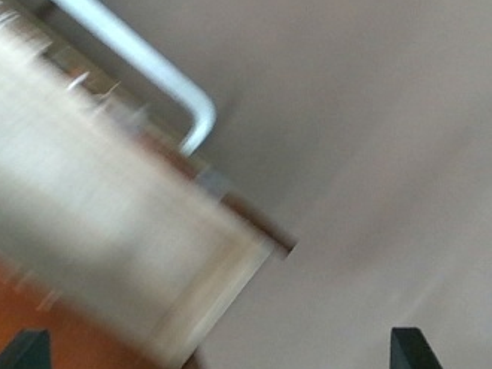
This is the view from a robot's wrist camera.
how much do i slide the jaws over and up or down so they're lined up on the drawer at (2,141)
Give it in millimetres. Return JSON. Positive means right and down. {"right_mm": -152, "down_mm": -39}
Quick check: fingertips to the drawer at (2,141), along the approach axis, how far in millimetres? Return JSON. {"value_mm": 205}
